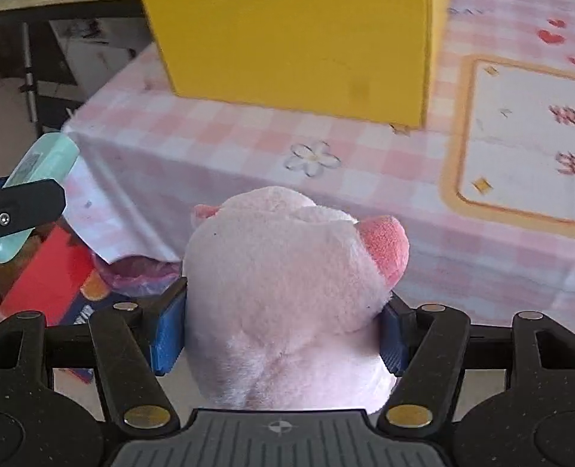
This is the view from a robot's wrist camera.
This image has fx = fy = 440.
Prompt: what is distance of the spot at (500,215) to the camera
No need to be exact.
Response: about 28 centimetres

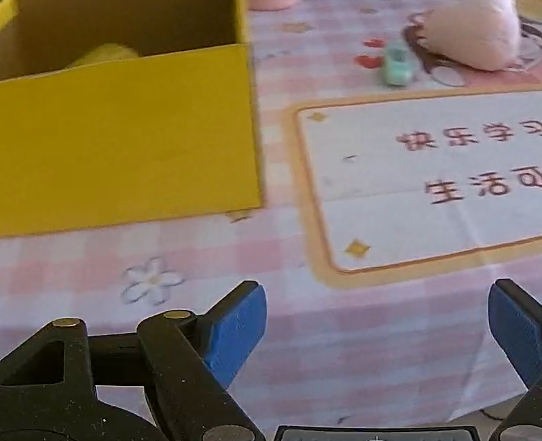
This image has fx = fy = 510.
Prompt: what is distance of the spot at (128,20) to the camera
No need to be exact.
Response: about 44 centimetres

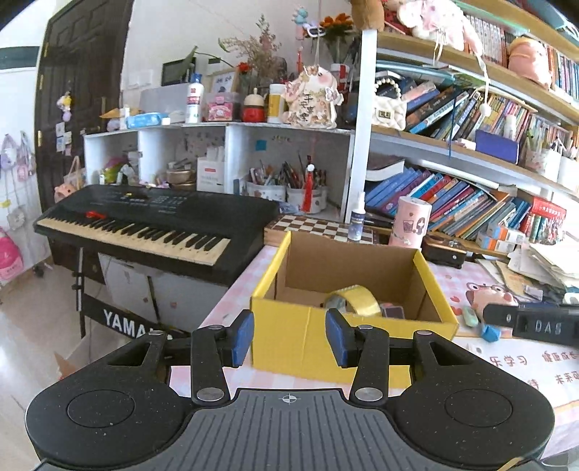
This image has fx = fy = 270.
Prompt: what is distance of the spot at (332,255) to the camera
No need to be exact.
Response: about 47 centimetres

